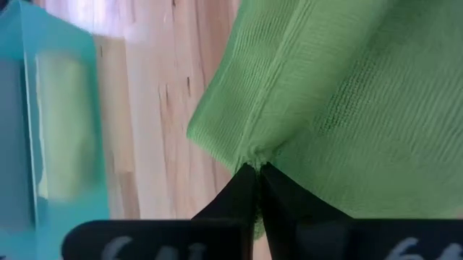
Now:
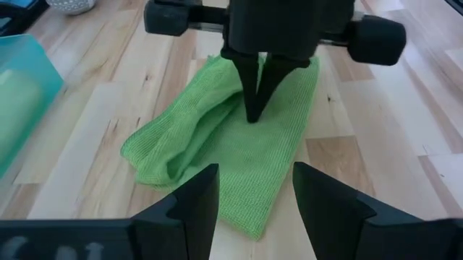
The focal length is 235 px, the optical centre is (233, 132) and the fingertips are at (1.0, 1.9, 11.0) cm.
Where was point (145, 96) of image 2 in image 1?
[182, 40]
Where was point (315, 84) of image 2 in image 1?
out of view
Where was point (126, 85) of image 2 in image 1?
[155, 23]
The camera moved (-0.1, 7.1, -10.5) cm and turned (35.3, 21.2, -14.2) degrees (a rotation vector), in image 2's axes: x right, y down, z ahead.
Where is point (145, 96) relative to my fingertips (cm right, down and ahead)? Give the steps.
Match in image 1: (182, 40)
Lens distortion: small
With the camera's turn undone = (182, 40) rotated by (-35.3, -21.2, 14.2) degrees = (92, 166)
Shift in y = 166 - 96 = 70 px
Pixels from centre = 166 - 132 = 34 px
Depth = (focal length × move down - pixels from centre × move ahead) / shift = (235 × 7.1 - 34 × (-10.5)) / 70 = (1668.5 - (-357)) / 70 = 2025.5 / 70 = 28.9 cm
Right of the camera ≈ -11.0 cm
Down from the camera ≈ -4.5 cm
Offset = (right, down, depth) - fingertips = (-11.0, -4.5, 28.9) - (1.0, 1.9, 11.0) = (-12.0, -6.4, 17.9) cm
If I closed now, would that point be between the fingertips? no
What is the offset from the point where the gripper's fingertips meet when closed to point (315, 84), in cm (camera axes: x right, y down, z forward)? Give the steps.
Match in image 1: out of view, so can't triangulate
Depth by eye ≈ 25.2 cm
Right of the camera = (x - centre x) × depth / focal length = (315 - 233) × 25.2 / 235 = 8.8 cm
Down from the camera = (y - centre y) × depth / focal length = (84 - 132) × 25.2 / 235 = -5.1 cm
Offset = (right, down, depth) - fingertips = (8.8, -5.1, 25.2) - (1.0, 1.9, 11.0) = (7.8, -7.0, 14.2) cm
If I closed now, would that point be between the fingertips? no
